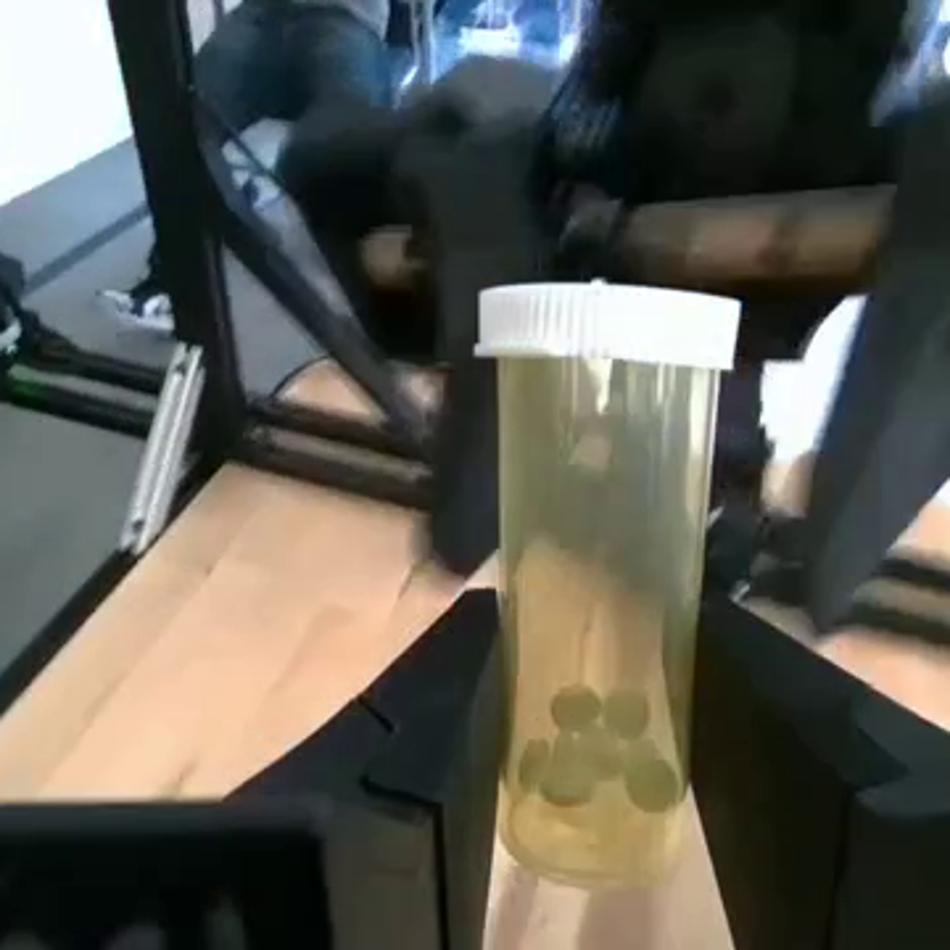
* **the white cap at (645,325) measured length:** 1.1 inches
